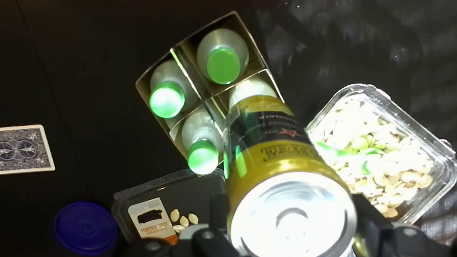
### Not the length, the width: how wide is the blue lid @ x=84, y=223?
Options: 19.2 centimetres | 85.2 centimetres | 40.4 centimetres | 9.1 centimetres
9.1 centimetres

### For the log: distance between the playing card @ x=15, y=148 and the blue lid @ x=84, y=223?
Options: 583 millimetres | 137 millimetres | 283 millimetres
137 millimetres

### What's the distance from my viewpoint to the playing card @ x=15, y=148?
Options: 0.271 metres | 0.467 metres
0.467 metres

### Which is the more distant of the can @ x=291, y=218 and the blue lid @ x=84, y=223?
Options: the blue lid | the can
the blue lid

